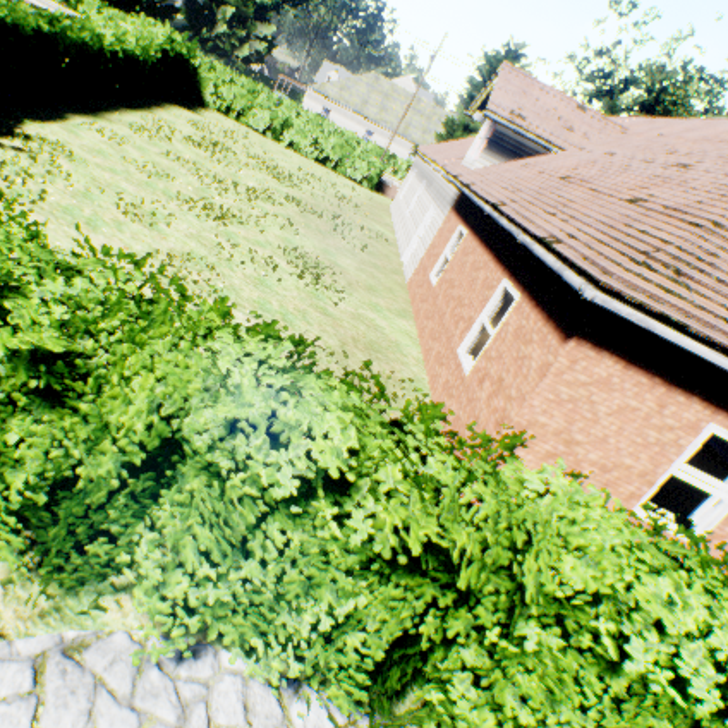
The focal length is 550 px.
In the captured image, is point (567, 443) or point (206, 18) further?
point (206, 18)

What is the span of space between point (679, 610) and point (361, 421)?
2.23 m

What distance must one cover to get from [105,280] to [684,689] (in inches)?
191

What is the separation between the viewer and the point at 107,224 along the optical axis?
9820 mm

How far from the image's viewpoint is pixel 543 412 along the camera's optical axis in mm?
7382

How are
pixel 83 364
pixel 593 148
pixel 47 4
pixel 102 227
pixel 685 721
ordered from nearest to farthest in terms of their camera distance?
pixel 83 364, pixel 685 721, pixel 102 227, pixel 593 148, pixel 47 4

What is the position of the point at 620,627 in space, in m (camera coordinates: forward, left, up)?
(3.78, -1.57, -1.61)

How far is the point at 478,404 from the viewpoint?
8.58 m

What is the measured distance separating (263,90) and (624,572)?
163ft

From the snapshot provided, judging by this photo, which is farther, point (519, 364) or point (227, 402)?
point (519, 364)

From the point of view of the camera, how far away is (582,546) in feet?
12.1

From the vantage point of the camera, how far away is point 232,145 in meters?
23.9

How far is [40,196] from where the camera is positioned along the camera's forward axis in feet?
30.6

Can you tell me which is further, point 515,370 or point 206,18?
point 206,18

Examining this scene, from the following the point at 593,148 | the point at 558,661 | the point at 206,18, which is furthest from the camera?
the point at 206,18

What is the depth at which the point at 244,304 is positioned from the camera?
32.4ft

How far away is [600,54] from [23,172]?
50979 millimetres

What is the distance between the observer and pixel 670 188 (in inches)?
378

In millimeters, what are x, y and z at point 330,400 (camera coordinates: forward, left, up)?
(3642, 234, -226)

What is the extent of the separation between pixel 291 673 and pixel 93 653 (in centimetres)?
137

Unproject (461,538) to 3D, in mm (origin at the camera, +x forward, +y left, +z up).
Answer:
(3425, -549, -1002)

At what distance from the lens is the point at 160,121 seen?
2050 cm

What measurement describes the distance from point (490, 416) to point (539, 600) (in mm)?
4521
